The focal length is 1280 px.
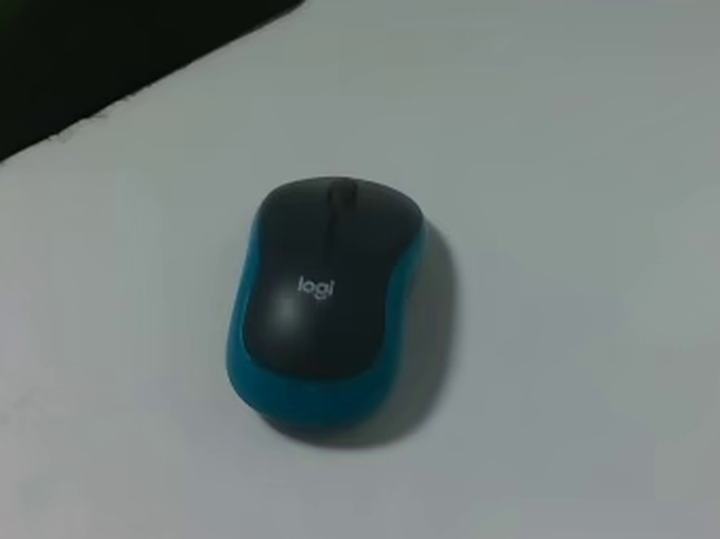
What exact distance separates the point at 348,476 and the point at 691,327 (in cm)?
12.6

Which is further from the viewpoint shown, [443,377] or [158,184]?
[158,184]

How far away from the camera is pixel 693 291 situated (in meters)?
0.437

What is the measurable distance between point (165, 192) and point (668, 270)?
0.181 metres

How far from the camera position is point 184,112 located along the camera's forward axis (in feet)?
1.604

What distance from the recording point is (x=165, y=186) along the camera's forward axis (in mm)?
467

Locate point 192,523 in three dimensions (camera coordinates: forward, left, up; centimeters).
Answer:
(39.0, 5.0, -7.5)

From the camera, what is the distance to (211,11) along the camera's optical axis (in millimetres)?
520

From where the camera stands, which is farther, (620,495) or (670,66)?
(670,66)

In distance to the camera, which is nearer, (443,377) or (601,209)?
(443,377)

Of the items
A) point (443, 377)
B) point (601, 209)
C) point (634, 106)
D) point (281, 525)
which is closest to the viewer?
point (281, 525)

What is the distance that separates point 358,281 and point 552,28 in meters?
0.176

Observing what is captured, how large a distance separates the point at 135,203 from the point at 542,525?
0.184 metres

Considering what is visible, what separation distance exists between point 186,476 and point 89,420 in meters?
0.038

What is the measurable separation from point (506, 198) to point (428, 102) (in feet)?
0.180

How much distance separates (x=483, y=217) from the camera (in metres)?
0.457

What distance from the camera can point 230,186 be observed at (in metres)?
0.467

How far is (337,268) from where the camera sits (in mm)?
394

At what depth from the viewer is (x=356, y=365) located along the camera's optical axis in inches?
15.23

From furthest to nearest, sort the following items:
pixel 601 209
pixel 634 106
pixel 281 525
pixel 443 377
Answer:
pixel 634 106 > pixel 601 209 > pixel 443 377 > pixel 281 525

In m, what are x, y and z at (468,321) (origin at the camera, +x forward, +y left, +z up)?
(0.430, -0.036, -0.017)

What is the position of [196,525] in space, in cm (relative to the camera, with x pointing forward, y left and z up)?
(39.0, 4.9, -7.6)

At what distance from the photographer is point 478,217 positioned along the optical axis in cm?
45.7
